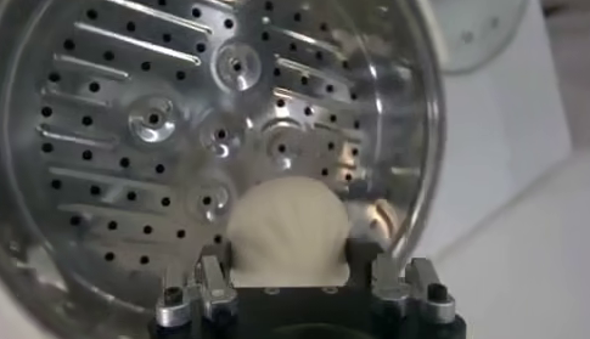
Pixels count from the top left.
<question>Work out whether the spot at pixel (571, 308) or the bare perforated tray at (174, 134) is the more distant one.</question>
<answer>Of the spot at pixel (571, 308) and the bare perforated tray at (174, 134), the camera is farther from the spot at pixel (571, 308).</answer>
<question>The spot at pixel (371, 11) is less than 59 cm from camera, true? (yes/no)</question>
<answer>Yes.</answer>
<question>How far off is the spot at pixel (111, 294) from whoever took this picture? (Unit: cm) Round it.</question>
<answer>The spot at pixel (111, 294) lies at roughly 28 cm from the camera.</answer>
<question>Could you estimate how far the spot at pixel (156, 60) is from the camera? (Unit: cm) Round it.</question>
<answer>From where the picture was taken, the spot at pixel (156, 60) is about 27 cm away.</answer>
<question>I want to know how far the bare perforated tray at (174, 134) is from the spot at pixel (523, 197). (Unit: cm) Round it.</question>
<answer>The real-world distance between the bare perforated tray at (174, 134) and the spot at pixel (523, 197) is approximately 60 cm.</answer>
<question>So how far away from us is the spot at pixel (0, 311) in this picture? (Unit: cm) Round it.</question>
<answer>The spot at pixel (0, 311) has a depth from the camera of 21 cm.</answer>
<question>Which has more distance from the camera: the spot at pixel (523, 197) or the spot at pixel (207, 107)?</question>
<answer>Of the spot at pixel (207, 107) and the spot at pixel (523, 197), the one with the larger depth is the spot at pixel (523, 197).</answer>
